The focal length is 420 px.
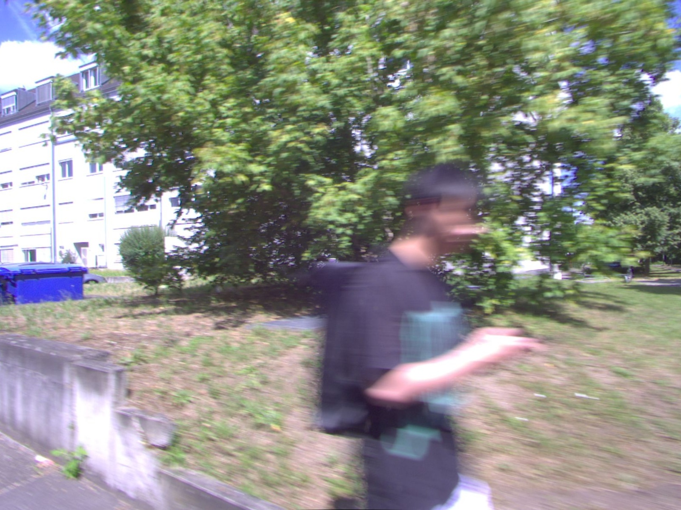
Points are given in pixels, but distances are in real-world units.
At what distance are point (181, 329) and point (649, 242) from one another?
113 ft

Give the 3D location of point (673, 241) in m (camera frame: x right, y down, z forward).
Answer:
(24.72, -0.98, 30.60)

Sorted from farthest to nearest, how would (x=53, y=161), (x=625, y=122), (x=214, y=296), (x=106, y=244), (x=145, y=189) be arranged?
(x=53, y=161) → (x=106, y=244) → (x=214, y=296) → (x=145, y=189) → (x=625, y=122)

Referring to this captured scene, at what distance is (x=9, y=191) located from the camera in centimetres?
3493

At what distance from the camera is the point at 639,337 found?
452 cm

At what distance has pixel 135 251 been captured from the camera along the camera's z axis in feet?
65.7

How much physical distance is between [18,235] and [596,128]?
137ft

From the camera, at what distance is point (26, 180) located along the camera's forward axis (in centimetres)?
3386

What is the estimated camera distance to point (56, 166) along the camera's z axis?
3171cm

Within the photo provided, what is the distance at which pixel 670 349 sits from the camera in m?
4.12

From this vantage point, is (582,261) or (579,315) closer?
(582,261)

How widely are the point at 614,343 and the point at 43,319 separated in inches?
244

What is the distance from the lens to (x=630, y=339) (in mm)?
4358

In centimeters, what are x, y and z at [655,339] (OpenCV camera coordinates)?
(343, 89, 448)

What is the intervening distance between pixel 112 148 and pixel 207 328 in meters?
2.72

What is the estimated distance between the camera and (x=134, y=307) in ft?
19.9

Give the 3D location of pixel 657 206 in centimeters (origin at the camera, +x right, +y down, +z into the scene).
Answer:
(2342, -343, 3057)

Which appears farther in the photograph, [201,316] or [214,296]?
[214,296]

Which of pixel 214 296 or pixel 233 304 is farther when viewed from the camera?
pixel 214 296

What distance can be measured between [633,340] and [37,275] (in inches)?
360

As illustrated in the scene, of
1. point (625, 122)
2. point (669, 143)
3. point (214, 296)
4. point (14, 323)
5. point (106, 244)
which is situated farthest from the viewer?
point (106, 244)

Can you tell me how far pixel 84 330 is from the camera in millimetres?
3923

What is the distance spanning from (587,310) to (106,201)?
3057 centimetres
